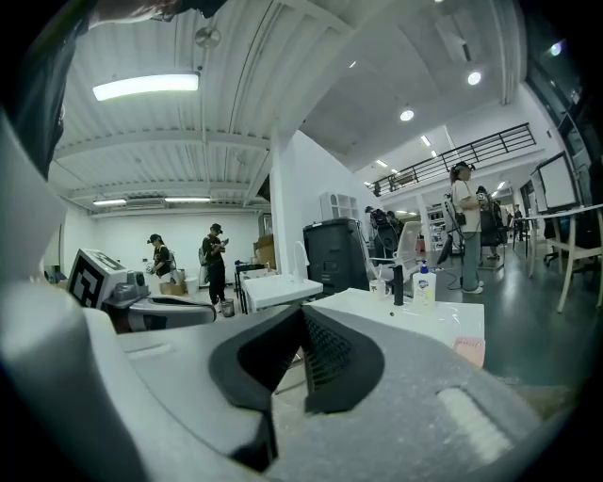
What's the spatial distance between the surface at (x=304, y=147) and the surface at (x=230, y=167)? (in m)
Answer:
1.66 m
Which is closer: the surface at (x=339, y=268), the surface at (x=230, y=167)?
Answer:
the surface at (x=339, y=268)
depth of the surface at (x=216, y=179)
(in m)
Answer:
2.87 m
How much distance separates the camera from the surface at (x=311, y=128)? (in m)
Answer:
4.72 m
